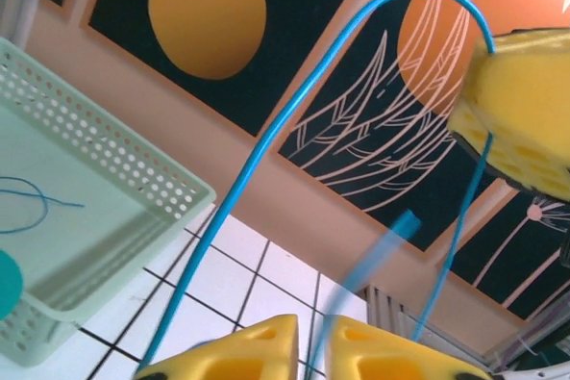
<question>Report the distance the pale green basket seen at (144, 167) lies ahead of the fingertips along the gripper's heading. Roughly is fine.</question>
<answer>~38 centimeters</answer>
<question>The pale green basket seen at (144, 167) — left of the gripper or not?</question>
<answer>yes</answer>
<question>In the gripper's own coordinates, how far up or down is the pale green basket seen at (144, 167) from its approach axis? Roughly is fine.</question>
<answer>down 11 centimeters</answer>
